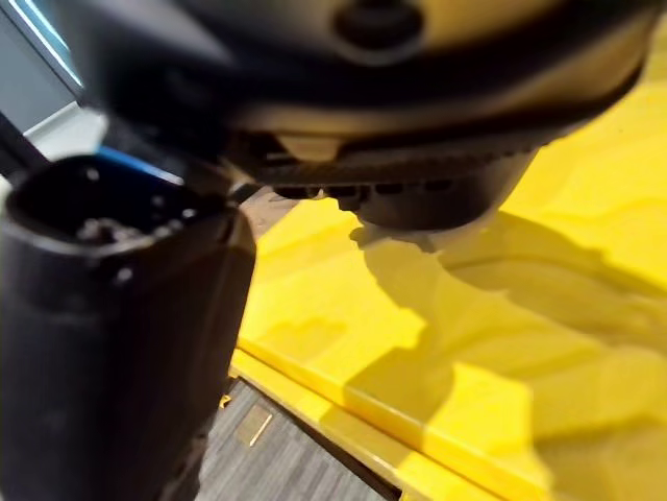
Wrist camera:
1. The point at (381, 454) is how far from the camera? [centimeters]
14.6 cm
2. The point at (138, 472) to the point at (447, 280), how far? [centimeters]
17.7 cm
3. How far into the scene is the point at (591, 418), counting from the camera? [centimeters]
11.5 cm
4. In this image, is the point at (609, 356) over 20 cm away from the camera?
no
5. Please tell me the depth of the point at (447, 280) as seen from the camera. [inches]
7.7 in
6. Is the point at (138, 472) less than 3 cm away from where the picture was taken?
no
